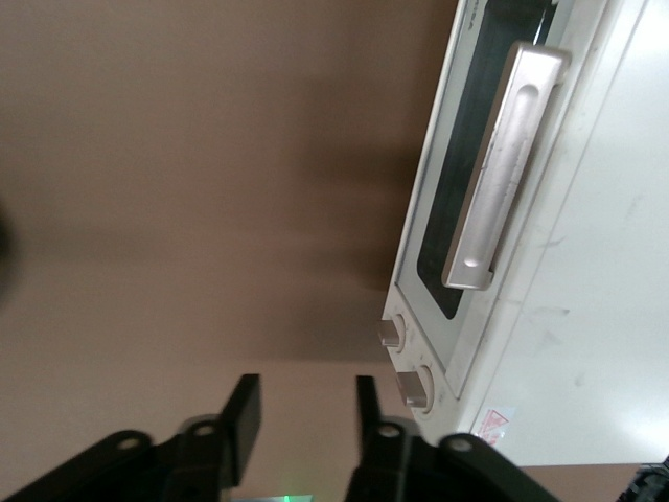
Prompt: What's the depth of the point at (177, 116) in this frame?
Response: around 0.343m

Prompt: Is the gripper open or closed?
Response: The gripper is open.

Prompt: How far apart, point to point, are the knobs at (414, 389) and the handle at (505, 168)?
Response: around 0.184m

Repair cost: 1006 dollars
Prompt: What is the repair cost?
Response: 1006 dollars

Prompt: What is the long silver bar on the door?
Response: A door handle

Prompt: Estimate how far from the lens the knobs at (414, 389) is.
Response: around 0.312m

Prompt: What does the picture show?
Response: A white appliance that looks like a toaster oven, with a silver handle and knobs, seen past two black gripper fingers.

